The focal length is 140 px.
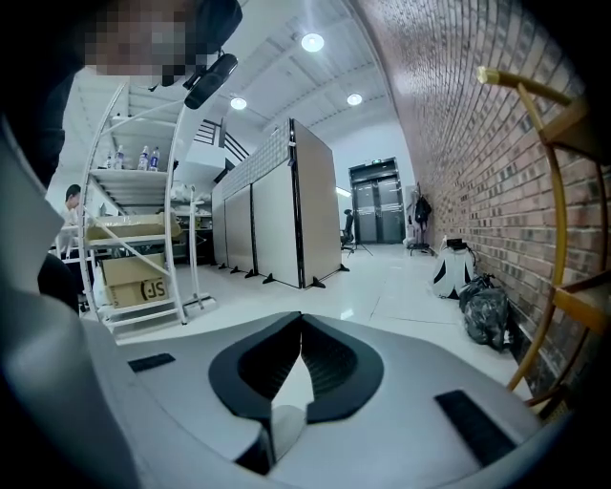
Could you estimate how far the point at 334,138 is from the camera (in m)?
5.376

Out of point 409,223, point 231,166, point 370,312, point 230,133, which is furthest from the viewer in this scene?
point 230,133

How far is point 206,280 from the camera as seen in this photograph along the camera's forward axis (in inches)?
69.18

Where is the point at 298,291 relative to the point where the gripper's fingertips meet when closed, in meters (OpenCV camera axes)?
(-0.022, 0.432, 1.222)

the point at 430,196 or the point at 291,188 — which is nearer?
the point at 291,188

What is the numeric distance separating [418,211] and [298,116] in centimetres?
599.0

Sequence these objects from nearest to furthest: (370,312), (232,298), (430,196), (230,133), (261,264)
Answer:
(370,312) → (232,298) → (261,264) → (430,196) → (230,133)

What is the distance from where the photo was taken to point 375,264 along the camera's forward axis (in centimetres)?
212.7

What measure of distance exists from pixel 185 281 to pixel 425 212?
414.1 cm

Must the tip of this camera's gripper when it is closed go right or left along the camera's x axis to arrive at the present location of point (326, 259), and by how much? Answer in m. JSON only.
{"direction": "right", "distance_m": 0.306}

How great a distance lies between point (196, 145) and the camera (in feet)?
8.490

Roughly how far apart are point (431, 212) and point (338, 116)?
579.5 cm

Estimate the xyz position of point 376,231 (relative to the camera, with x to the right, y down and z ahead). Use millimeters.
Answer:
(2866, -363, 5093)

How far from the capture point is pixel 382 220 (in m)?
4.927

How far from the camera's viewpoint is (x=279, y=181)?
1.428m

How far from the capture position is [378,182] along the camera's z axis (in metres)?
4.817

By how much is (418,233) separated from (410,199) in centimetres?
93.8

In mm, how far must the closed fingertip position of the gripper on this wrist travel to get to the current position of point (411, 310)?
1030

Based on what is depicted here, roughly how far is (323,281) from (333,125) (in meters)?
6.807

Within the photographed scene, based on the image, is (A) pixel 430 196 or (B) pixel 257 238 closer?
(B) pixel 257 238

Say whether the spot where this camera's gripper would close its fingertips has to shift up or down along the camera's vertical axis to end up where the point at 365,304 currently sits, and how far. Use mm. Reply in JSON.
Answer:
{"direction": "down", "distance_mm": 408}

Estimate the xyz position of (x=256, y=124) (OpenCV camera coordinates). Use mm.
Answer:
(-1986, -5148, 5165)

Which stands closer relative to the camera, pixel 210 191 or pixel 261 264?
pixel 261 264

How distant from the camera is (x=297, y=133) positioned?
1.285m

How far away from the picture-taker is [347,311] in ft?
2.903

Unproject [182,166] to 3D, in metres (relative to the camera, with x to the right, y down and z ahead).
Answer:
(-2.793, -1.757, 2.585)

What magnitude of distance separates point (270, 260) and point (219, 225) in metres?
1.730
